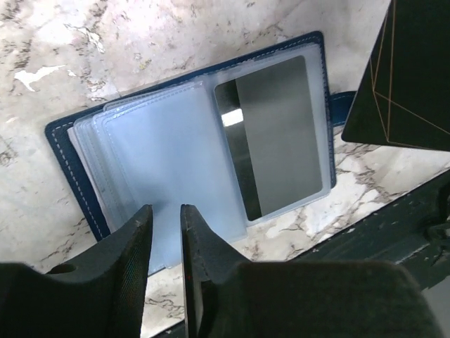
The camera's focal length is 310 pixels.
Prompt: Where would you grab the card holder located at (62,152), its left or right side, to pull it out toward the nearest side edge of the image?
(a) left (b) right
Response: (a)

Prompt: Which side, left or right, should the arm veer to deliberately nudge the card holder located at (62,152)?
(a) right (b) left
Response: (b)

